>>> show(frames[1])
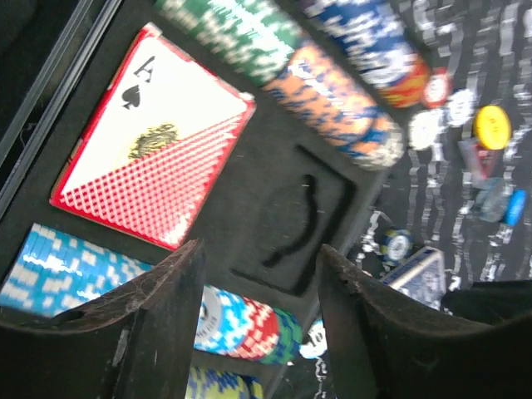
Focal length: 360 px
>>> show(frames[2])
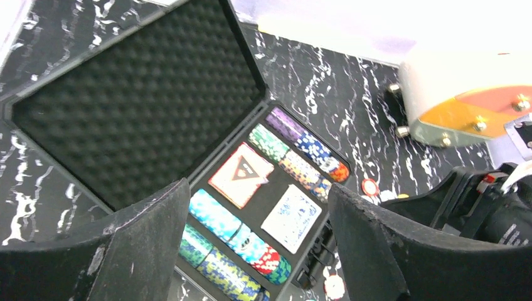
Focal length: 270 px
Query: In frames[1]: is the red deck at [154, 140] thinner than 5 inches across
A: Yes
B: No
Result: A
